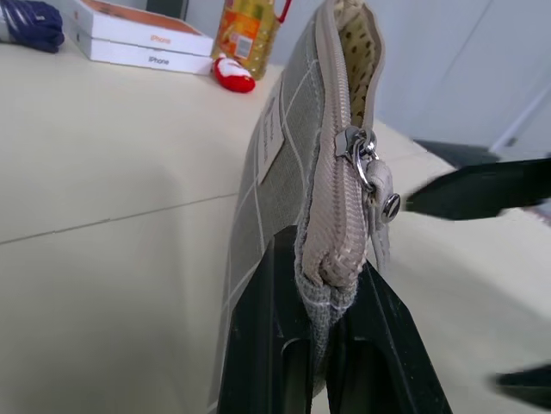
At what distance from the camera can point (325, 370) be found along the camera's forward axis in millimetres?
64

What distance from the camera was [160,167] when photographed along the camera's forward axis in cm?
29.9

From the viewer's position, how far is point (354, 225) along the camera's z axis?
0.066 meters

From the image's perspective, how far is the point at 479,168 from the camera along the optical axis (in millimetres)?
151

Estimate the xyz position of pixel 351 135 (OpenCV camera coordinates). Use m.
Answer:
(0.019, -0.018, 0.084)

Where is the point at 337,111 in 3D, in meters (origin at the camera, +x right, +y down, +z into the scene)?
(0.018, -0.027, 0.096)

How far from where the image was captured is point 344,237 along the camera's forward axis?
2.47 inches

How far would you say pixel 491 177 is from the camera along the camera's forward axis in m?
0.150

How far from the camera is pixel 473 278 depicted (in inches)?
13.34

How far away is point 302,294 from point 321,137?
0.046m

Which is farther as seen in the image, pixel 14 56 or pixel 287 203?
pixel 14 56

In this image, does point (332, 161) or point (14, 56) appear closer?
point (332, 161)

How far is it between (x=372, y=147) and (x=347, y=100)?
0.087 ft

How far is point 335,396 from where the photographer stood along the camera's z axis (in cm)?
6.2

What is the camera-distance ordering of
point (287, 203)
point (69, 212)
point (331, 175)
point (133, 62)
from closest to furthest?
point (331, 175) → point (287, 203) → point (69, 212) → point (133, 62)

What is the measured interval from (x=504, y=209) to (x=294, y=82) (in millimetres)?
118

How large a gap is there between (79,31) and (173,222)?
0.370m

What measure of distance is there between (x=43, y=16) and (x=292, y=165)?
0.452 m

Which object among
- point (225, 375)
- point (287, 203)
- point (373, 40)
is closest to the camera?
point (225, 375)

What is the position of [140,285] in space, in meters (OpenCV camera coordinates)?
(-0.078, 0.045, 0.196)

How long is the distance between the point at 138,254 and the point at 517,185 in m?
0.210

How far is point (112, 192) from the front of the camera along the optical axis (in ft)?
0.826
